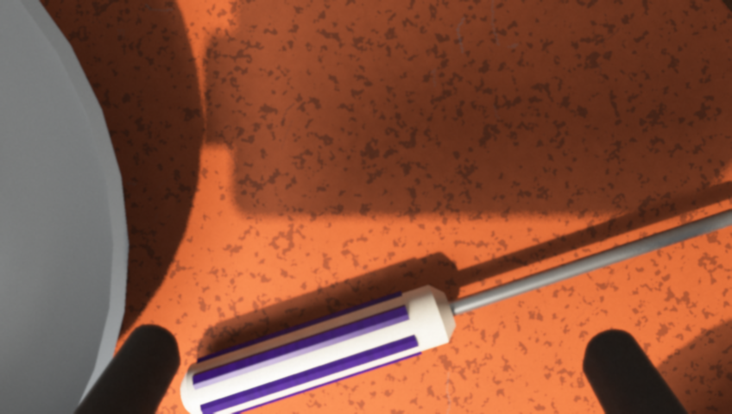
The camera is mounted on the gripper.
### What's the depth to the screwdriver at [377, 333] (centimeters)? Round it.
Roughly 12 centimeters.

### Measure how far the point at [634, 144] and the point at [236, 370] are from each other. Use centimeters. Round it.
I get 11 centimeters.

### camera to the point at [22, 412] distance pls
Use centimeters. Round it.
12 centimeters or so.

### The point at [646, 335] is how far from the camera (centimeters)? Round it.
Depth: 14 centimeters.

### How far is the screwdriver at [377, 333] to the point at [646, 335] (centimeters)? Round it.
It comes to 7 centimeters.

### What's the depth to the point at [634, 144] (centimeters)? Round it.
The depth is 13 centimeters.

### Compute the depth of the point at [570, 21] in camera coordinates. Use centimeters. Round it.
It's roughly 13 centimeters from the lens.

